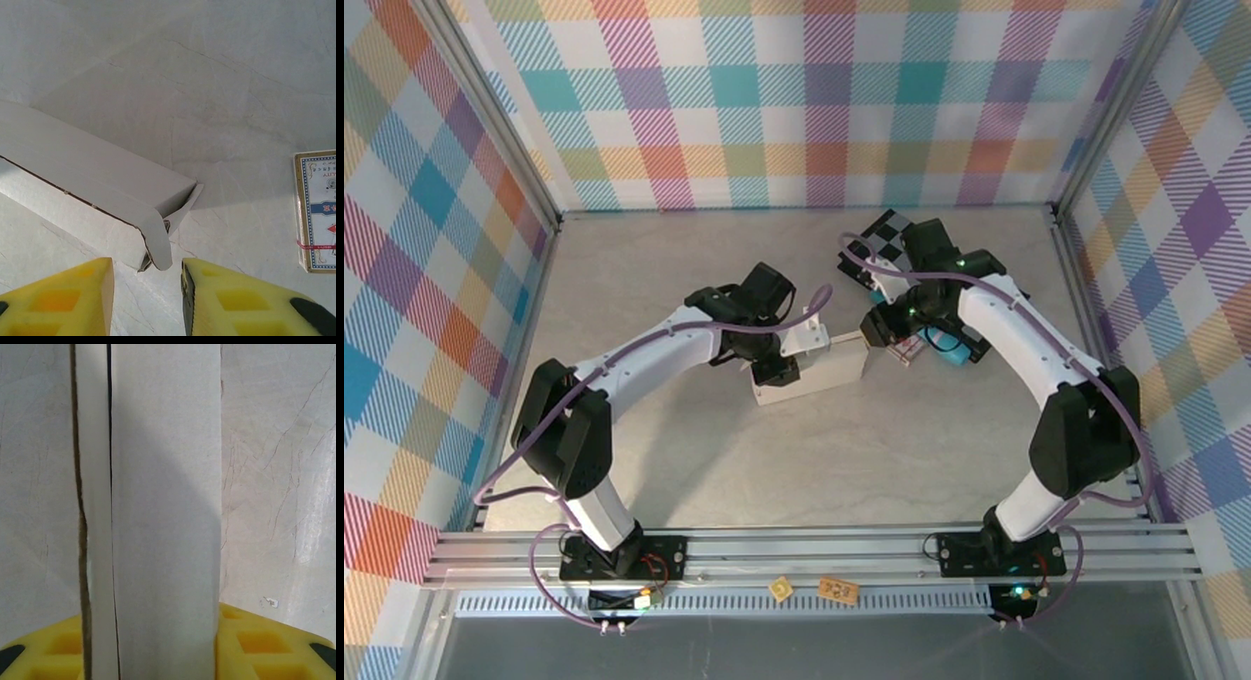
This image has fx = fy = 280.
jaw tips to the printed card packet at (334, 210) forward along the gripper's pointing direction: 0.094m
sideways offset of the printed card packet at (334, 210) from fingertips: 0.135m right
